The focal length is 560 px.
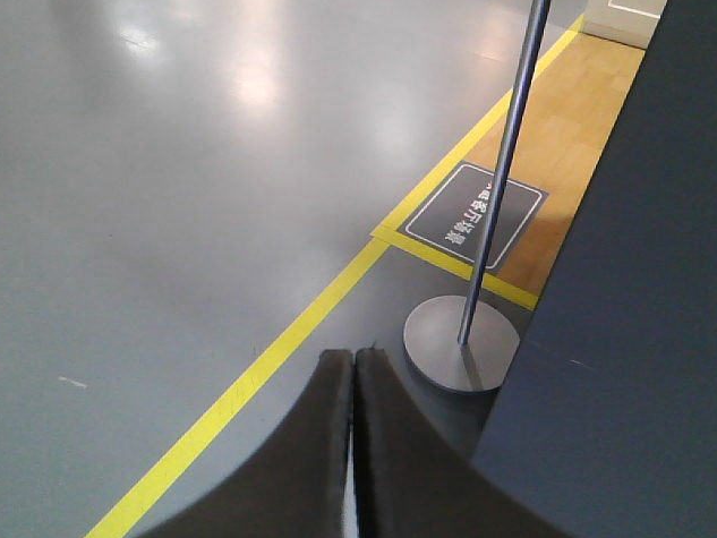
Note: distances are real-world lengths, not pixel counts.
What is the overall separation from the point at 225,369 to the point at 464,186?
91.9 centimetres

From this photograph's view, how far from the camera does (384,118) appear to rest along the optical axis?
199.2 centimetres

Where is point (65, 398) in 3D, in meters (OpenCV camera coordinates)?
(-0.595, 0.262, 1.156)

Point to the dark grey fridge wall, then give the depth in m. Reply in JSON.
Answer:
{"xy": [629, 338], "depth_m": 0.564}

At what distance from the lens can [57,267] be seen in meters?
1.423

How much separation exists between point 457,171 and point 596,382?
4.033 ft

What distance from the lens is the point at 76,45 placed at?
7.762 ft

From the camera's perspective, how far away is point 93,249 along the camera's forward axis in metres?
1.473

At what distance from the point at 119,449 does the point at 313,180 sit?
3.079ft

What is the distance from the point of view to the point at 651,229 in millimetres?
484

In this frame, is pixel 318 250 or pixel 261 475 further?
pixel 318 250

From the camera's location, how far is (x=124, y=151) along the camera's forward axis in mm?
1807

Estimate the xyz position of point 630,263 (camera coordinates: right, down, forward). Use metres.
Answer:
(0.246, -0.005, 0.514)

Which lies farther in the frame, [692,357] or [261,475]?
[692,357]

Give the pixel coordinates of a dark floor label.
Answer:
[476, 218]

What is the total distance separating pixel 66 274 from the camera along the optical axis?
1404 mm

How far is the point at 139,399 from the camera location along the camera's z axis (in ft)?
3.803

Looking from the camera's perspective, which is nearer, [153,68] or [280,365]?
[280,365]

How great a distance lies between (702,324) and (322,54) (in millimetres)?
2116

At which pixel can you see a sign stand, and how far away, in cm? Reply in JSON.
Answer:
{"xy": [462, 342], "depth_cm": 123.8}
